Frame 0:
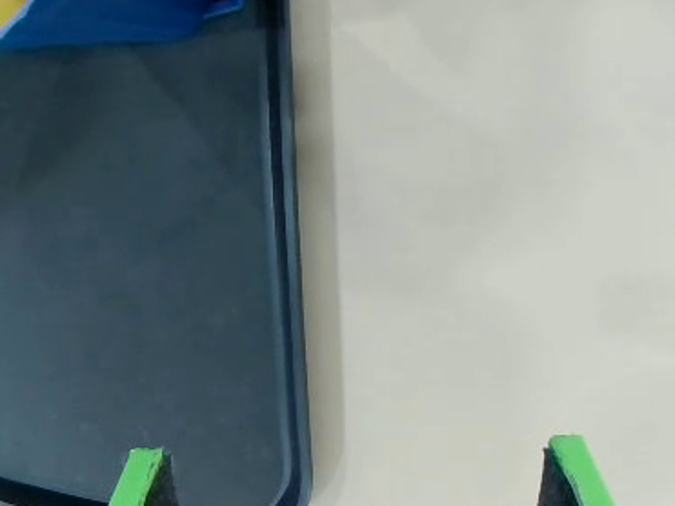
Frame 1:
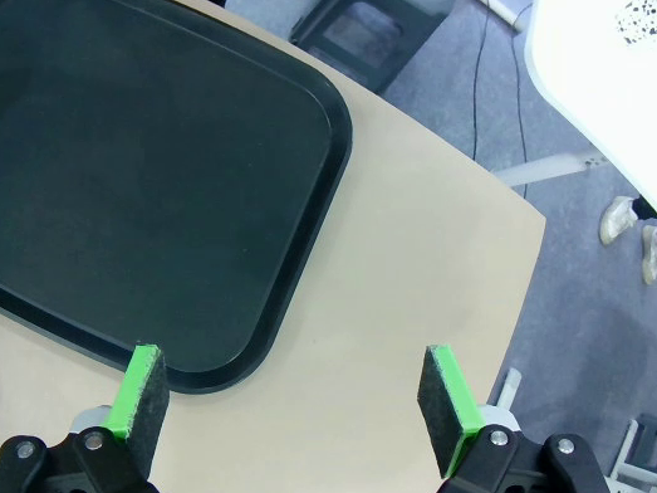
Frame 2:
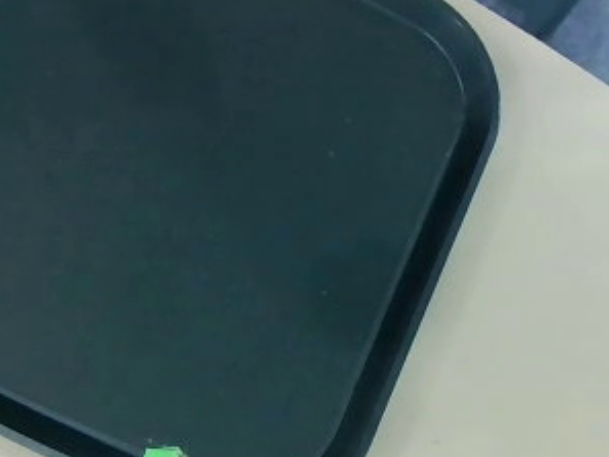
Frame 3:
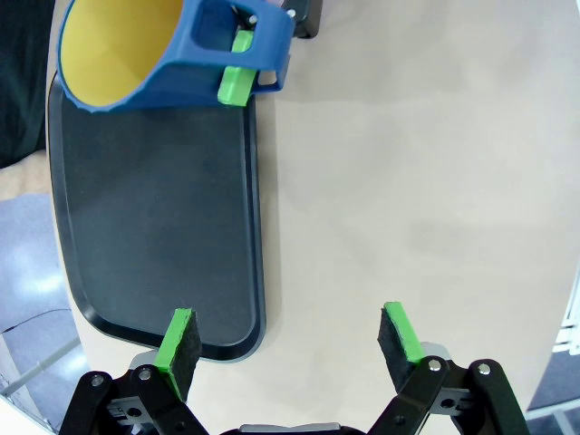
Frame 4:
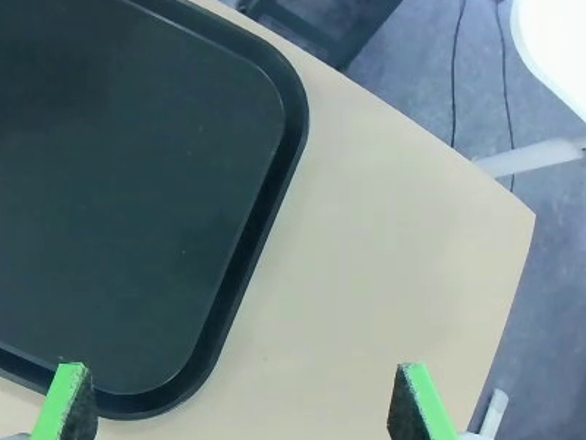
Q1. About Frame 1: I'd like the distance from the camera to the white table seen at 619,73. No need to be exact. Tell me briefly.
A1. Roughly 0.53 meters from the viewpoint.

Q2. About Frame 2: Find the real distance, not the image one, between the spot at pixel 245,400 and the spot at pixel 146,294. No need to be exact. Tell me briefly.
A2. My estimate is 0.06 meters.

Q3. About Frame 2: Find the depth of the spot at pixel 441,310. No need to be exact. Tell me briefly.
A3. About 0.35 meters.

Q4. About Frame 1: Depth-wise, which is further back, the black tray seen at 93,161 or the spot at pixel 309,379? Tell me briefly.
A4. The spot at pixel 309,379 is the more distant one.

